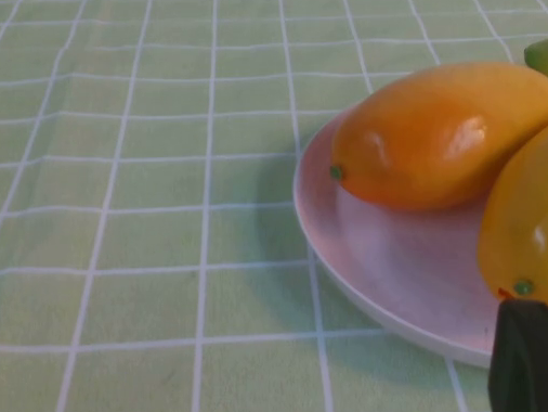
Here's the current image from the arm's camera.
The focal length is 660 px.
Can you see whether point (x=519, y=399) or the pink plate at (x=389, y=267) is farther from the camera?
The pink plate at (x=389, y=267)
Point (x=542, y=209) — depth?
Approx. 0.229 m
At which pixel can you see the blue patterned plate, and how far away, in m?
Not visible
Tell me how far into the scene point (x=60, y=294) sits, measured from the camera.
Approx. 0.286 m
